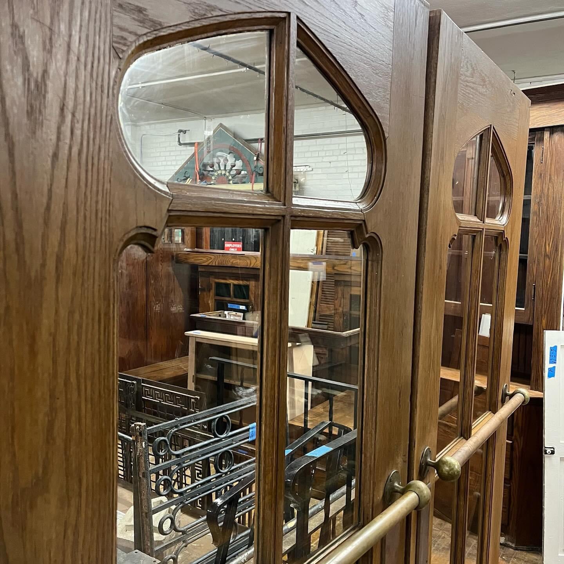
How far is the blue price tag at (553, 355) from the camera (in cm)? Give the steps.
Endpoints: (553, 345), (552, 364)
Real span ≈ 8.1 cm
Span in the image = √((553 - 552)² + (364 - 345)²) = 19 px
Focal length ≈ 530 px
Depth = focal length × real span / span in the image = 530 × 8.1 / 19 = 225.9 cm
